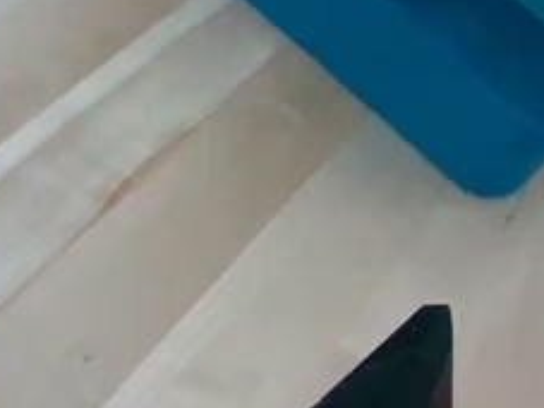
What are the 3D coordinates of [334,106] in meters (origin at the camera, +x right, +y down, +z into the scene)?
(0.027, -0.041, 0.329)

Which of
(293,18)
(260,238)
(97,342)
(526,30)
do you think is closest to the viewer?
(97,342)

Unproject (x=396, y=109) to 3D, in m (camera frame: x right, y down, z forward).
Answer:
(0.052, -0.039, 0.316)

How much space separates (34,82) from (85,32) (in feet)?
0.102

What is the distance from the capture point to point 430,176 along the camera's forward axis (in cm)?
31.6

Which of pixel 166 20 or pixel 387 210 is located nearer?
pixel 387 210

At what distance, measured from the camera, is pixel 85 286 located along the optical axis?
0.920ft

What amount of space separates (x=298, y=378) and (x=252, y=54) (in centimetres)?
14.2

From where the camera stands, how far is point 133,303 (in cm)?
27.9

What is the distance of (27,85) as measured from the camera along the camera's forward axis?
0.320m

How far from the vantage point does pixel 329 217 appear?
0.302 metres

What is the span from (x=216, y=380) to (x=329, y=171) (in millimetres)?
94

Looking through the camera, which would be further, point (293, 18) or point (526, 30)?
point (526, 30)

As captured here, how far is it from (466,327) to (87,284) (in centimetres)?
13.4

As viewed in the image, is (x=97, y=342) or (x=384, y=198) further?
(x=384, y=198)

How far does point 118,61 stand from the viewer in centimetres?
33.0

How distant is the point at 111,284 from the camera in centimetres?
28.2

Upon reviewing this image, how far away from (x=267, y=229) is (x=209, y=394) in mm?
65

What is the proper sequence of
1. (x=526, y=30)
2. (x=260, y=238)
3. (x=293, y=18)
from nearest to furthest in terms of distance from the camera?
(x=260, y=238)
(x=293, y=18)
(x=526, y=30)

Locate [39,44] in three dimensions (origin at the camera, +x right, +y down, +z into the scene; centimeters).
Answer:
(-8.9, -6.3, 33.0)

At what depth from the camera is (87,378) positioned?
265mm

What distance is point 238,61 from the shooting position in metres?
0.337

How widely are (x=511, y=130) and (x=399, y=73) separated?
2.04 inches
